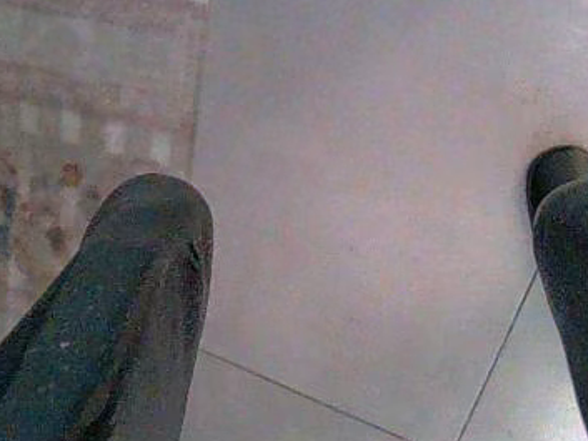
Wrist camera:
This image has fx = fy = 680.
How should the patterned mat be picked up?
Pinch an edge and lift gently.
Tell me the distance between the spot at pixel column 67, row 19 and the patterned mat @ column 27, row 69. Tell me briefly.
Around 7.1 centimeters.
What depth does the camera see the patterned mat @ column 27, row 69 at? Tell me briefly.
71.2 centimeters, roughly.
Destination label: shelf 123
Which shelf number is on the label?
Shelf 123
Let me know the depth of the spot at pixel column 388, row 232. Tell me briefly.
Approximately 63.7 centimeters.
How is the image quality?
The image is grainy and soft, with little fine detail.
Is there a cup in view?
No, there is no cup in view.
